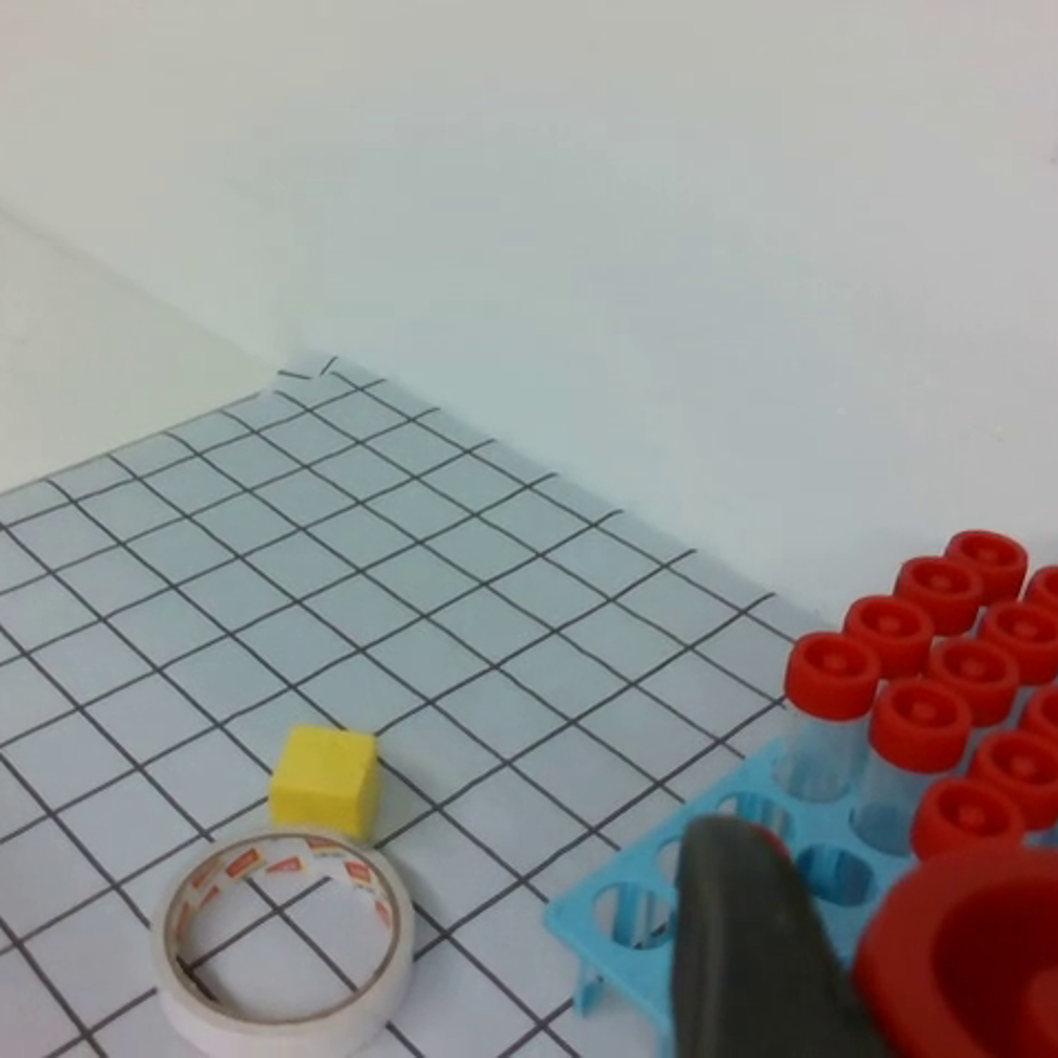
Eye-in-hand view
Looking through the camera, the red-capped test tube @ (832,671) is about 43 cm away.
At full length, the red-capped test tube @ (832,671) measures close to 6 cm.
